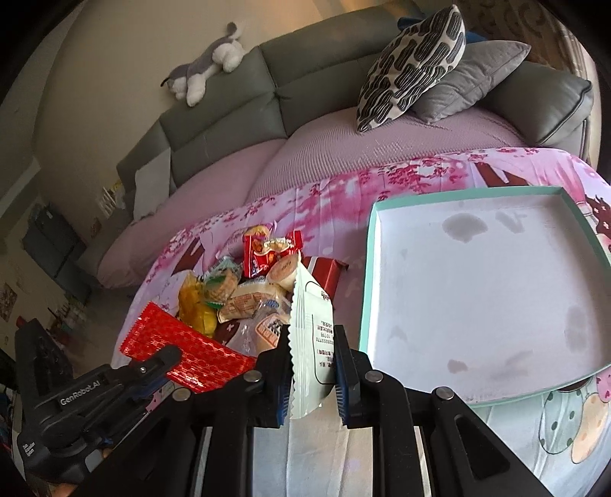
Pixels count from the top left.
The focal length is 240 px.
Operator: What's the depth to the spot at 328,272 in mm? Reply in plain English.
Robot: The estimated depth of the spot at 328,272 from the camera is 246 millimetres.
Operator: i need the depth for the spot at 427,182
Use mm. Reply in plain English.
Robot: The spot at 427,182 is at a depth of 299 millimetres.
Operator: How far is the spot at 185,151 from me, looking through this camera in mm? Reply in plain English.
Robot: Along the camera's viewing axis, the spot at 185,151 is 1051 millimetres out.
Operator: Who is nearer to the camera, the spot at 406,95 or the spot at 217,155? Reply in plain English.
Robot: Depth-wise, of the spot at 406,95 and the spot at 217,155, the nearer is the spot at 406,95.
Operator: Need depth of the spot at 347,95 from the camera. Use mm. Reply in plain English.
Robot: Looking through the camera, the spot at 347,95 is about 719 millimetres away.
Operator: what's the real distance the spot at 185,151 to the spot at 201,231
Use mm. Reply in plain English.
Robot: The segment joining the spot at 185,151 and the spot at 201,231 has a length of 891 millimetres.
